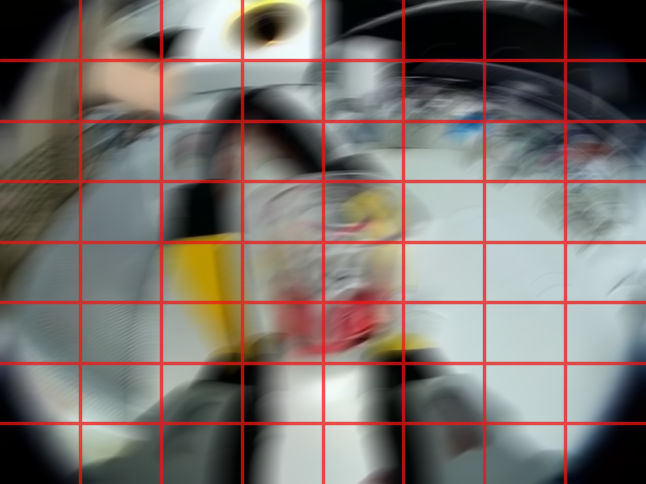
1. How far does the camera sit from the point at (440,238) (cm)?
About 31.1 cm.
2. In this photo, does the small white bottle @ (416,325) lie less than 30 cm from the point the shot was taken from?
Yes.
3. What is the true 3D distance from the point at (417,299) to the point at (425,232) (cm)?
That's roughly 14.8 cm.
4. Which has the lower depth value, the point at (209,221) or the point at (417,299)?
The point at (209,221) is nearer the lens.
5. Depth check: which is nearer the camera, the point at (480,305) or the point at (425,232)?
That would be the point at (480,305).
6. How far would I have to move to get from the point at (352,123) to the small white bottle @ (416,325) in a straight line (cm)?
460.2 cm
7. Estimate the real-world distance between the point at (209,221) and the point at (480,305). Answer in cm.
Roughly 29.0 cm in a straight line.
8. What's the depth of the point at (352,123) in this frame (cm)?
394.5 cm, roughly.
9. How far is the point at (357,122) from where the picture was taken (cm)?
About 387.8 cm from the camera.
